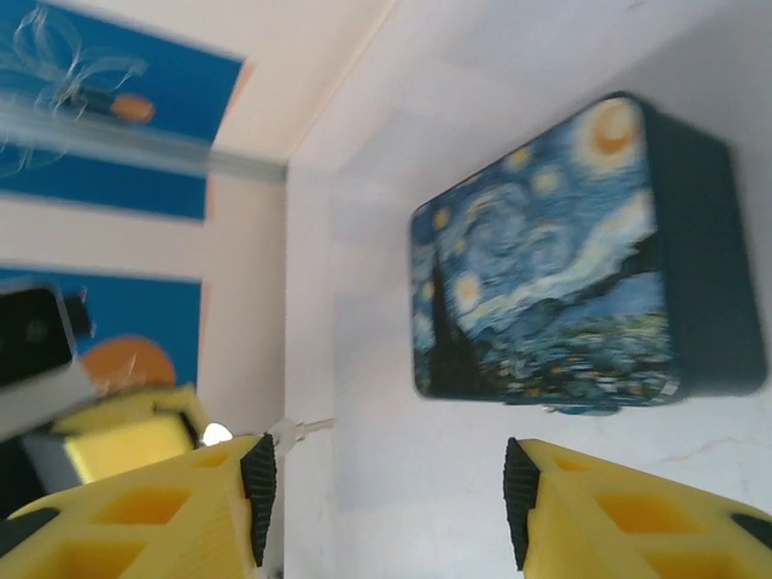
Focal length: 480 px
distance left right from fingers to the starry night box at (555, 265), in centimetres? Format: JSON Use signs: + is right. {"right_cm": 7.6}
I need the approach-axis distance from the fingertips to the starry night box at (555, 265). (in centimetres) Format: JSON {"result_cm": 12.9}
